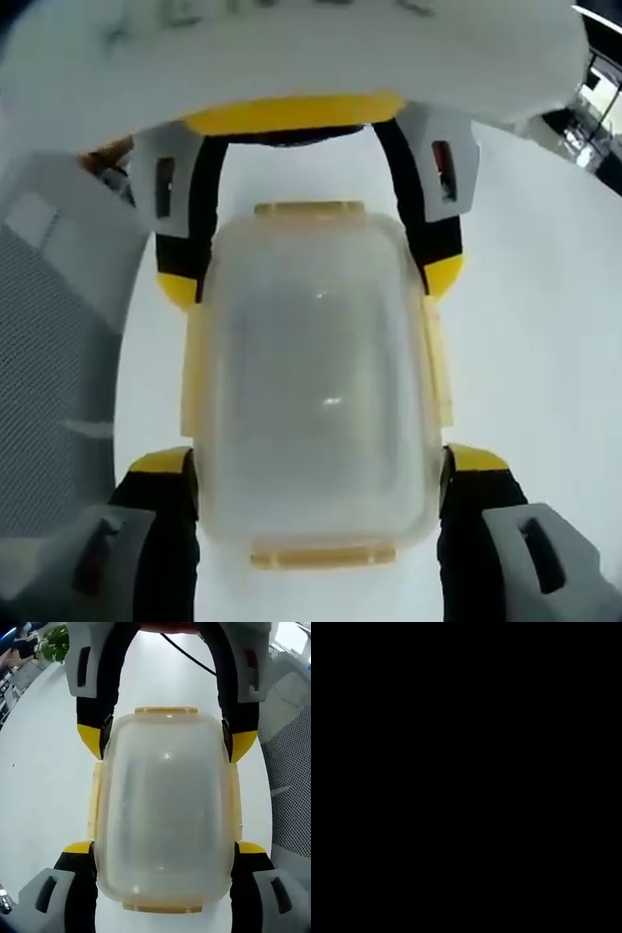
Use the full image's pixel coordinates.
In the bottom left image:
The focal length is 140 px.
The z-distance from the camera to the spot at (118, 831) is 13.8 centimetres.
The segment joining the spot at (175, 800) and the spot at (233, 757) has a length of 7.5 centimetres.
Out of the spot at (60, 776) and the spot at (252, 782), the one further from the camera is the spot at (60, 776).
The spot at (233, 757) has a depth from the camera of 9.7 centimetres.
